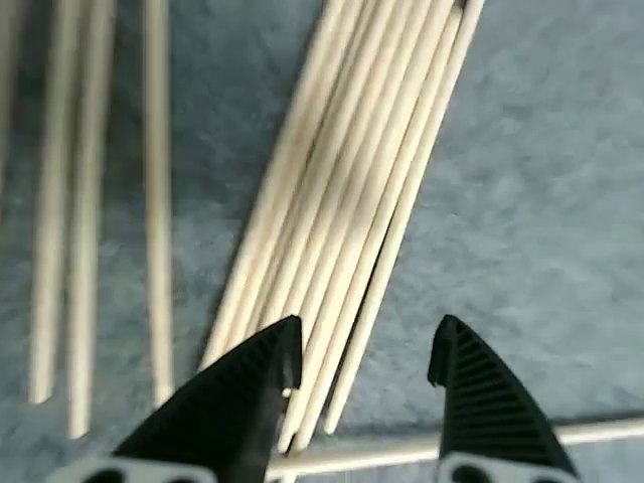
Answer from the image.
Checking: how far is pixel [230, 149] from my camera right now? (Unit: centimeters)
Pixel [230, 149] sits about 15.4 centimeters away.
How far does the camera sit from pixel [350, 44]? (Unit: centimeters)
That's 15.7 centimeters.
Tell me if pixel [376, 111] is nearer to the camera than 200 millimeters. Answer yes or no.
Yes.
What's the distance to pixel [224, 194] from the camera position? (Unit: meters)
Close to 0.155 meters.
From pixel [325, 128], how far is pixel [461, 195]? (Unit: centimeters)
Somewhere around 5.6 centimeters.
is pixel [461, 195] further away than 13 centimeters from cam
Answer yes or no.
Yes.
